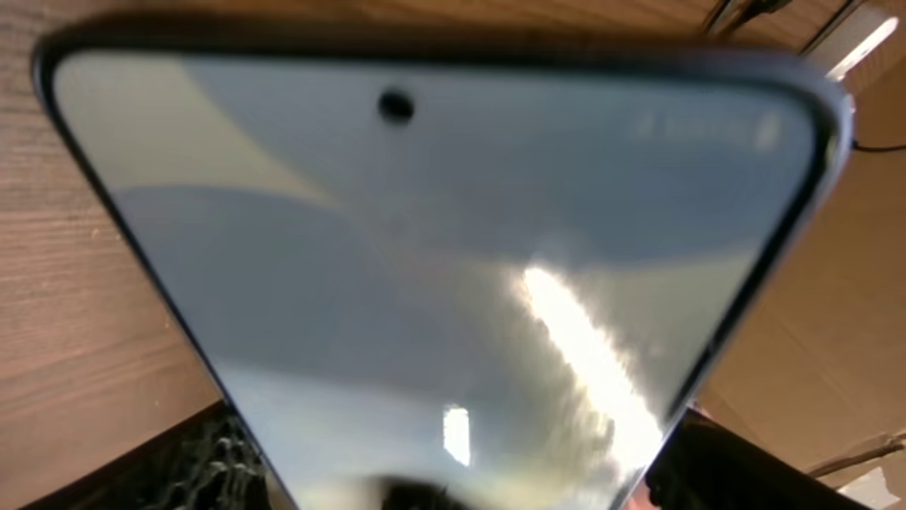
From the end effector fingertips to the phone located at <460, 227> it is 4.6 centimeters.
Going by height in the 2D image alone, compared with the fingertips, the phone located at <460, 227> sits higher.
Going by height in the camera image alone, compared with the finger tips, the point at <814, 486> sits lower.
